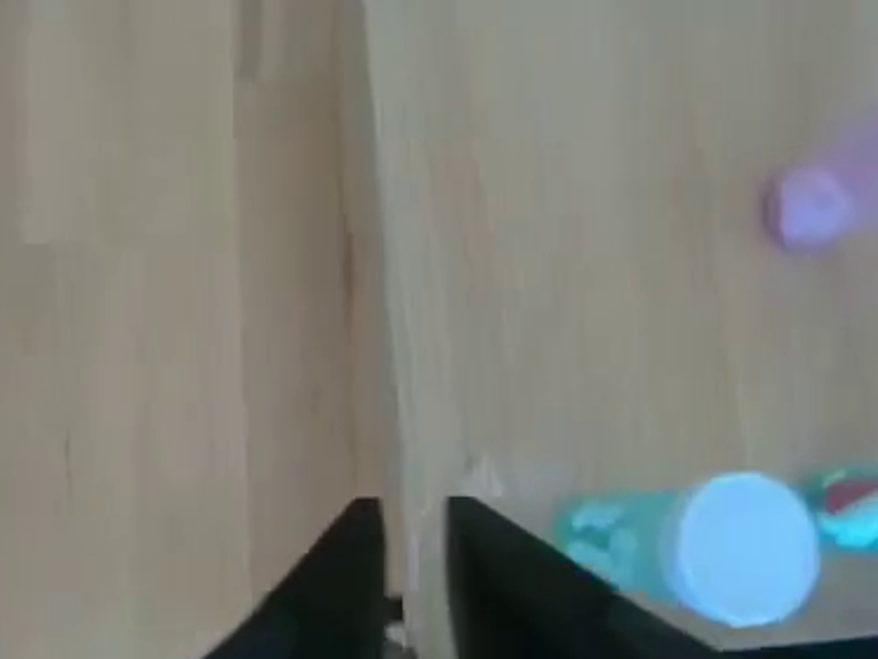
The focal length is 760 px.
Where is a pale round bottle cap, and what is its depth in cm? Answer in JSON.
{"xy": [740, 561], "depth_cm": 13.8}
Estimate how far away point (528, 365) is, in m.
0.20
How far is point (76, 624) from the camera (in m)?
0.32
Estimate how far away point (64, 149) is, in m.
0.35
